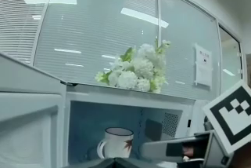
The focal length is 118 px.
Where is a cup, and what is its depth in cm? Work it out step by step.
Location: (117, 143)
Edges: (99, 143), (131, 143)
Apparent size = 131 - 99 = 32 px
Actual size ~ 8.0 cm
Depth = focal length * actual size / apparent size = 118 * 8.0 / 32 = 29.5 cm
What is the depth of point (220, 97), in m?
0.115
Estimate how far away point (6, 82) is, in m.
0.059
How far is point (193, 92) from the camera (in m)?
1.155
